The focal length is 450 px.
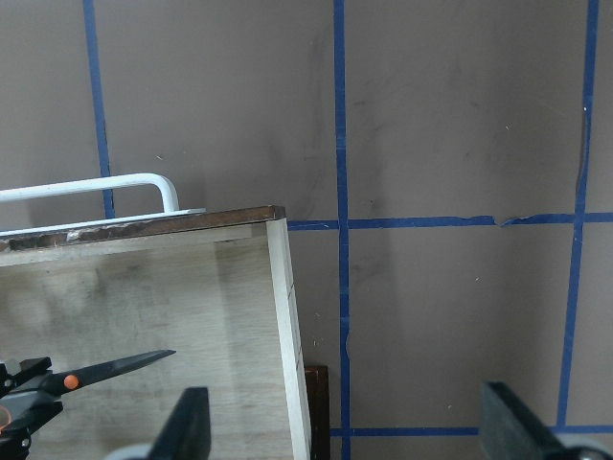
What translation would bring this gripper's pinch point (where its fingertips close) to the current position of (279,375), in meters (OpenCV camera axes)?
(-0.035, 0.059, 0.200)

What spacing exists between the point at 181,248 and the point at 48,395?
137mm

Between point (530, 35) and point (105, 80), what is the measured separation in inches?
16.22

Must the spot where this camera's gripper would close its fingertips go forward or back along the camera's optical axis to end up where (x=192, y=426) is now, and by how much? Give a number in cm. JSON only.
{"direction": "back", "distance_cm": 3.6}

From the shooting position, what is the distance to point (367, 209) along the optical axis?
1.494 ft

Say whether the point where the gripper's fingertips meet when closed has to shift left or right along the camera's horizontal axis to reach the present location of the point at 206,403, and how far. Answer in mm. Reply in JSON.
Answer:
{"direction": "left", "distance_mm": 44}

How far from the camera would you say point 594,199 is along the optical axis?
0.44 meters

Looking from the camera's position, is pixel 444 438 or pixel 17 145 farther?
pixel 444 438

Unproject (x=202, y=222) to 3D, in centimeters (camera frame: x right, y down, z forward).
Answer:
(-6.9, -0.6, 29.0)

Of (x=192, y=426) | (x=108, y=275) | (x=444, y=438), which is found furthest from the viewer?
(x=444, y=438)

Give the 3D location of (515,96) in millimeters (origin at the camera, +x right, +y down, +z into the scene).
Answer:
(201, -131, 428)

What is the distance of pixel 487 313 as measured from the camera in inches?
18.57

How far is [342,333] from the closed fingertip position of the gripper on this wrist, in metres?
0.33

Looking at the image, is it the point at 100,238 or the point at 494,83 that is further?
the point at 494,83

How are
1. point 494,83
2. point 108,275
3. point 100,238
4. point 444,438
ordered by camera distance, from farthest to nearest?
point 444,438, point 494,83, point 108,275, point 100,238

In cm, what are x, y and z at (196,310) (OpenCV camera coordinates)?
(-9.0, 6.4, 36.1)

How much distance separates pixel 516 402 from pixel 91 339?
13.40 inches

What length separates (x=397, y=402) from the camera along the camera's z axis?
19.52 inches

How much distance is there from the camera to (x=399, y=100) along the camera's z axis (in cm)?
43.3

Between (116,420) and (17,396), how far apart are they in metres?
0.09

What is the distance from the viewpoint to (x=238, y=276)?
14.03 inches

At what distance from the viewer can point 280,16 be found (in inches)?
16.64

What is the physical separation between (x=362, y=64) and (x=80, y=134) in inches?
11.48

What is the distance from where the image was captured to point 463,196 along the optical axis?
1.473 ft

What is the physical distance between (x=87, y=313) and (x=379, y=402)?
317mm

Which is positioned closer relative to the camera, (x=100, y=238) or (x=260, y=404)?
(x=100, y=238)

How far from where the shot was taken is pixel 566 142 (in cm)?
43.5
